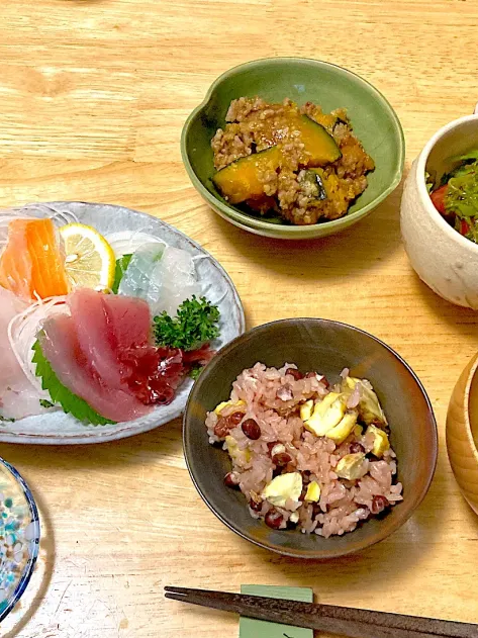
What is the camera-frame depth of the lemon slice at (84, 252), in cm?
42.4
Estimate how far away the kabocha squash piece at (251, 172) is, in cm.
43.4
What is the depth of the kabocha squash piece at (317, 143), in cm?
44.7
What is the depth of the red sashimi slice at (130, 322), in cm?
39.7
